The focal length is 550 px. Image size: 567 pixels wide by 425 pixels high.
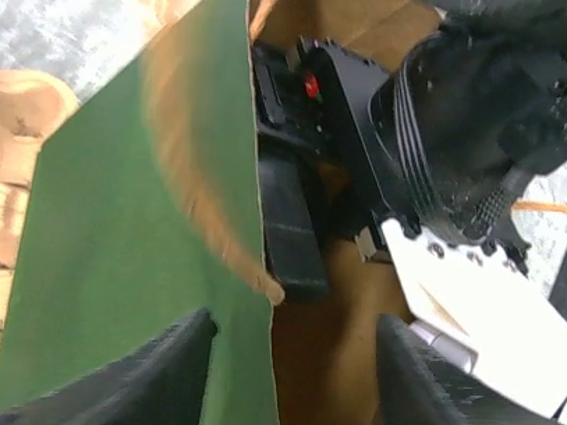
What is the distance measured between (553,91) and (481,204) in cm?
3.9

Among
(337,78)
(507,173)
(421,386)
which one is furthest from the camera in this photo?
(337,78)

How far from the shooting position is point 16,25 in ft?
1.67

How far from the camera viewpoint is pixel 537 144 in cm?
15.4

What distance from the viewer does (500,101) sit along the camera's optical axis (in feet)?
0.51

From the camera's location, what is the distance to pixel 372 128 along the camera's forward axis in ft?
0.59

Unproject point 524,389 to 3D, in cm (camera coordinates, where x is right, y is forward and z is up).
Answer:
(6.2, 13.4, -4.6)

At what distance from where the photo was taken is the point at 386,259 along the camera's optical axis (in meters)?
0.16

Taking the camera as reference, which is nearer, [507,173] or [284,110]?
[507,173]

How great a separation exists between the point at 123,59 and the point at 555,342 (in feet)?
1.46

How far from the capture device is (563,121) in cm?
15.0

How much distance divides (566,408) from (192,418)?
0.10 metres

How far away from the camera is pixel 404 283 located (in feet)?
0.49

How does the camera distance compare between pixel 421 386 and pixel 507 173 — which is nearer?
pixel 421 386

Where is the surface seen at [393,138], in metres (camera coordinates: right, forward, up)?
(0.035, 0.175, 0.023)

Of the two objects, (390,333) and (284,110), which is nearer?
(390,333)

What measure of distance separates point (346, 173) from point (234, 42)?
0.06 meters

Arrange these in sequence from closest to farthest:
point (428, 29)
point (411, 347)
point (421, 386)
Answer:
point (421, 386), point (411, 347), point (428, 29)

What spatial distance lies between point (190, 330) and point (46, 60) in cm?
44.1

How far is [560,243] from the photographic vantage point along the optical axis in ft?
1.46

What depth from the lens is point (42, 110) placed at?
1.332ft

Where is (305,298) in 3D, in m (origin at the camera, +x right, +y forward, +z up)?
(0.007, 0.159, -0.026)
